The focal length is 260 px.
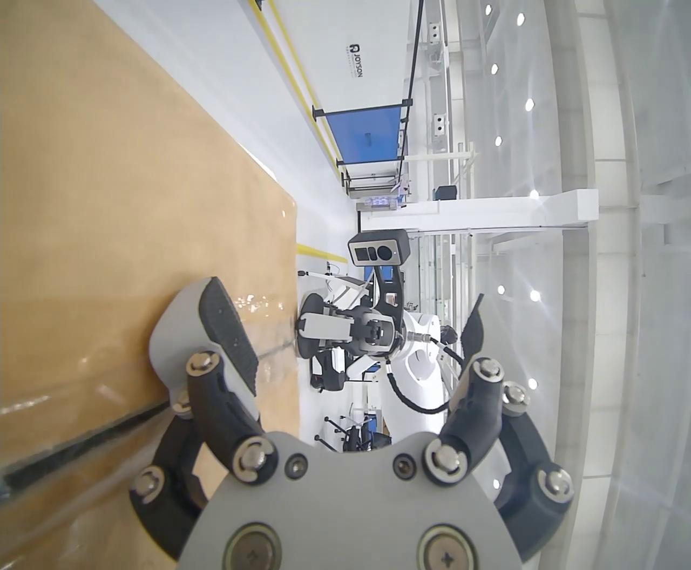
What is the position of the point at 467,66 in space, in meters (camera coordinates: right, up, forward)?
(2.526, 4.810, 5.368)

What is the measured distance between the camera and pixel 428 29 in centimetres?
504.2

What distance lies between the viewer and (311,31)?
1.910 m

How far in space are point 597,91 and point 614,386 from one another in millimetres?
4701

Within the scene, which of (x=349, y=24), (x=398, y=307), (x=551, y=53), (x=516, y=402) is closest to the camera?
(x=516, y=402)

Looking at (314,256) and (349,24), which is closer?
(349,24)

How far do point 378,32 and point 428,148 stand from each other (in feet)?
13.486

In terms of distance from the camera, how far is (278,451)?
63 millimetres

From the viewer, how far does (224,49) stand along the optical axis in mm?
1332

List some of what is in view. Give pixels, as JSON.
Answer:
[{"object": "glossy clear tape", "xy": [64, 415]}]

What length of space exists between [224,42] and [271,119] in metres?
0.614

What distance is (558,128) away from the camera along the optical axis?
13.788 feet

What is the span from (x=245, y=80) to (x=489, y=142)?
18.589 feet

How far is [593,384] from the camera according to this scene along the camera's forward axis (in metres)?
3.858

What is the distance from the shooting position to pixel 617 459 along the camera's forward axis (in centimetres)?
373.6

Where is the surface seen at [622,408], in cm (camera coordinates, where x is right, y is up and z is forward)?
(434.7, -199.2, 374.3)

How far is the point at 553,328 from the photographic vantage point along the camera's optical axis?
184.16 inches

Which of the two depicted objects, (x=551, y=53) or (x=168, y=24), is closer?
(x=168, y=24)
